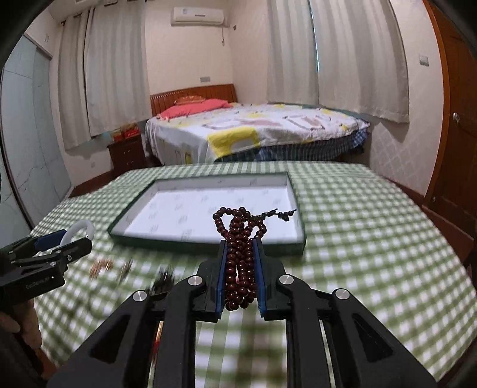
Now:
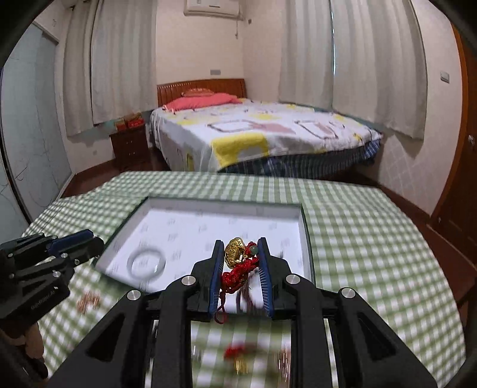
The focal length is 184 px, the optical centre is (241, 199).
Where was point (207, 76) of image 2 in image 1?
[198, 84]
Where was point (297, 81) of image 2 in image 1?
[283, 82]
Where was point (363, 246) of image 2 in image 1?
[347, 202]
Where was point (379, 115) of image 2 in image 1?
[364, 105]
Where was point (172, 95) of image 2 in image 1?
[165, 104]
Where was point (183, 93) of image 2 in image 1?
[175, 101]
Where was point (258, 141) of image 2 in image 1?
[249, 134]
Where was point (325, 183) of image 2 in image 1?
[311, 162]
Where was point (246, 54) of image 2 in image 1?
[233, 59]
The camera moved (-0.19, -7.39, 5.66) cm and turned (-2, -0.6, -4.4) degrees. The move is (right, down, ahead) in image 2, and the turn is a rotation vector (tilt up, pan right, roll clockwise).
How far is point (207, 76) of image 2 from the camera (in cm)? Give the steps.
Same point in image 1: (198, 84)
Lens distortion: too large to triangulate
Depth ≈ 224.0 cm
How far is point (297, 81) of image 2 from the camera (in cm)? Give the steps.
Same point in image 1: (283, 82)
Lens distortion: too large to triangulate
Depth ≈ 160.4 cm
